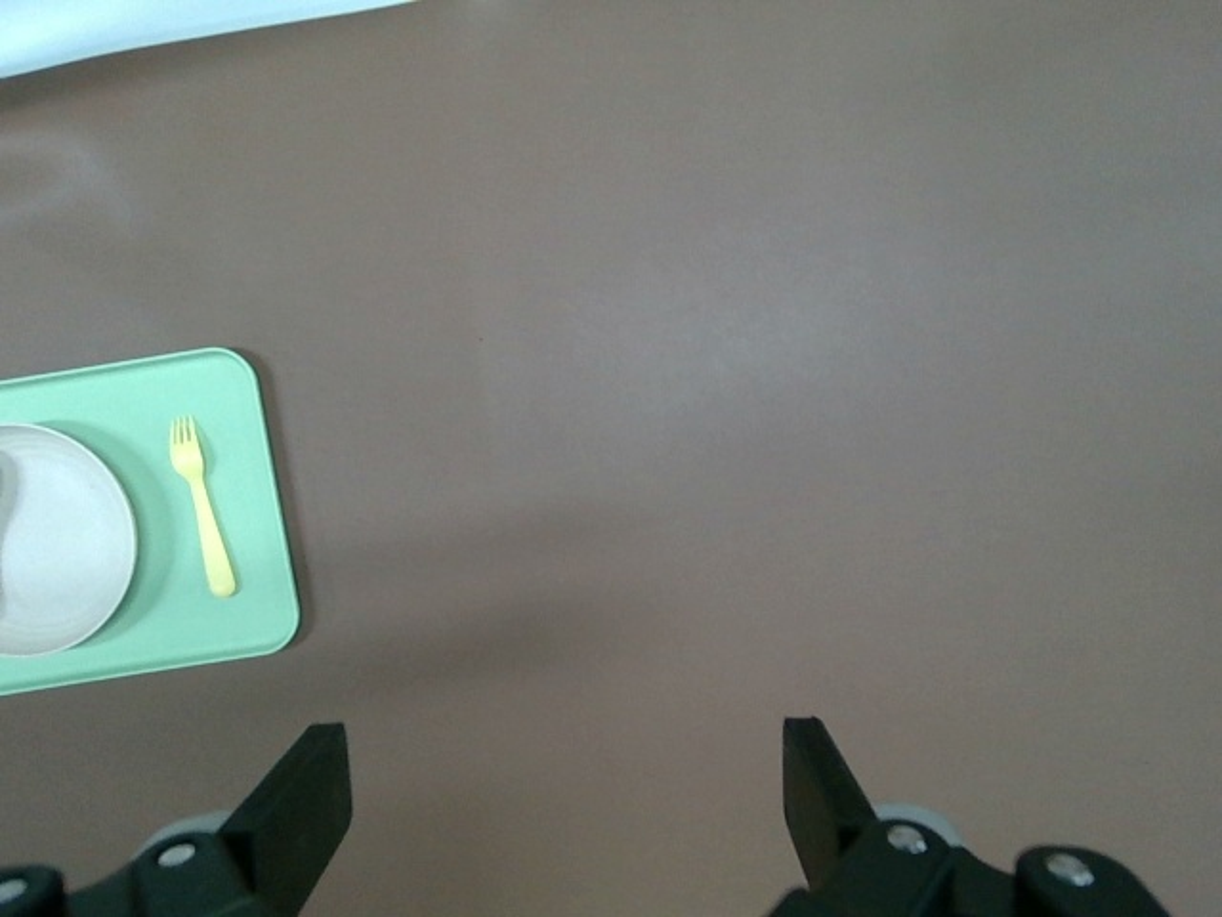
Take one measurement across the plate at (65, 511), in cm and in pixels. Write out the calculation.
True size ≈ 17.8 cm
Edge pixels: (67, 436), (67, 646)
Size in the image = 646 − 436 = 210 px
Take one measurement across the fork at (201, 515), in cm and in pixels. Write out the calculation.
True size ≈ 15.7 cm
Edge pixels: (177, 420), (222, 597)
Size in the image = √((222 − 177)² + (597 − 420)²) = 183 px
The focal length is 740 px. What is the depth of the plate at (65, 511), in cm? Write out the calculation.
Depth = focal length × true size ÷ size in the image = 740 × 17.8 ÷ 210 = 62.7 cm
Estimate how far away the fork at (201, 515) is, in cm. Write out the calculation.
Depth = focal length × true size ÷ size in the image = 740 × 15.7 ÷ 183 = 63.5 cm
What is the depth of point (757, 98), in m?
0.61
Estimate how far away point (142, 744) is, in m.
0.65
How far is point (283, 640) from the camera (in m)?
0.63
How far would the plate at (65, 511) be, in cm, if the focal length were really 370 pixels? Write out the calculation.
Depth = focal length × true size ÷ size in the image = 370 × 17.8 ÷ 210 = 31.4 cm
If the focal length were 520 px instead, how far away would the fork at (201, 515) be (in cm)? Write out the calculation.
Depth = focal length × true size ÷ size in the image = 520 × 15.7 ÷ 183 = 44.6 cm
